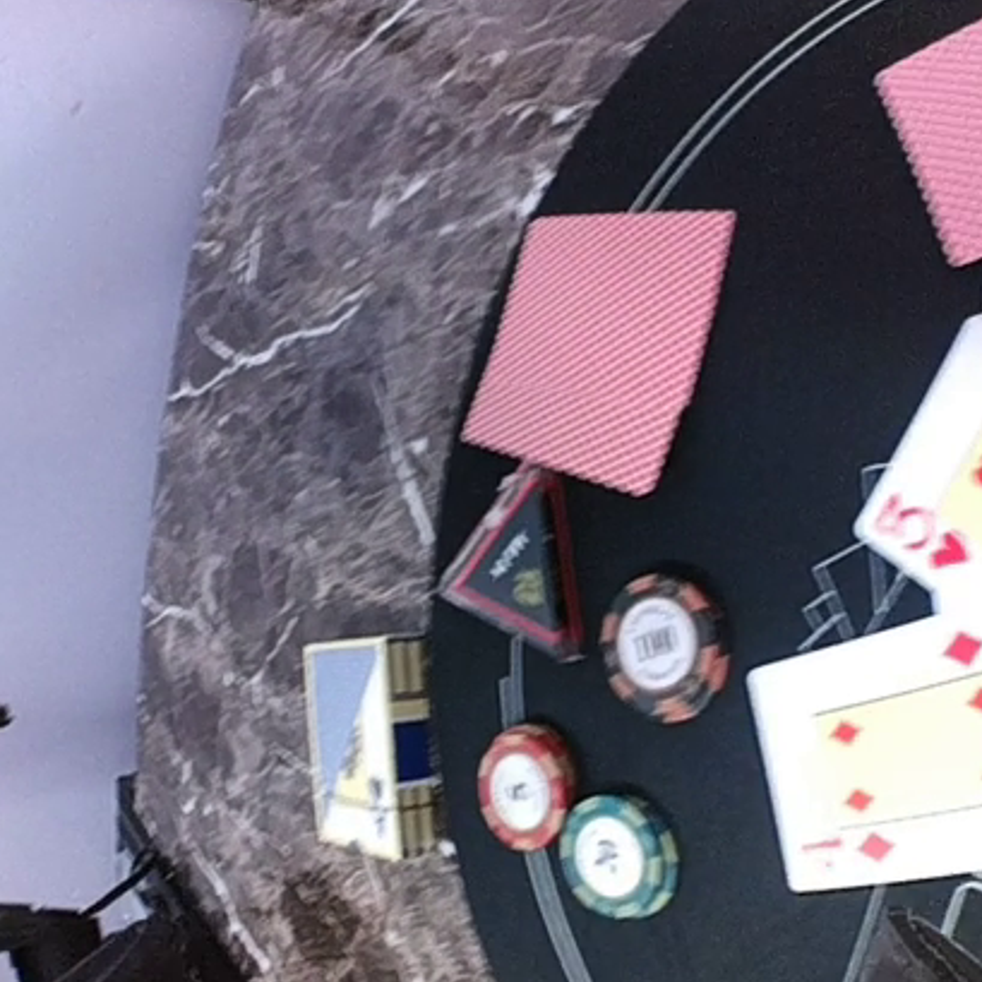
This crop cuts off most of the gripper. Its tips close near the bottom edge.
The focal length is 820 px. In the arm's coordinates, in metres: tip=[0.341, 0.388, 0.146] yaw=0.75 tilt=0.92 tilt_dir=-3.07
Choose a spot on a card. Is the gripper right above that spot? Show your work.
Card: pixel (923, 752)
Spot straight below the gripper: (904, 795)
Gap right in the picture ≈ 0.005 m
Gap up in the picture ≈ 0.011 m
Picture right, in the arm's axes = (cos(yaw), sin(yaw)) = (cos(0.75), sin(0.75)) = (0.732, 0.682)
Picture up, in the arm's axes = (-sin(yaw), cos(yaw)) = (-0.682, 0.732)
Move = gap right * picture right + gap up * picture up = 0.005 * (0.732, 0.682) + 0.011 * (-0.682, 0.732) = (-0.004, 0.011) m
Target = tip + move = (0.341, 0.388) + (-0.004, 0.011) = (0.337, 0.399) m
Length of the move = sqrt((-0.004)^2 + 0.011^2) = 0.012 m
Lined up (within 0.02 m)? 0.012 < 0.02, so yes
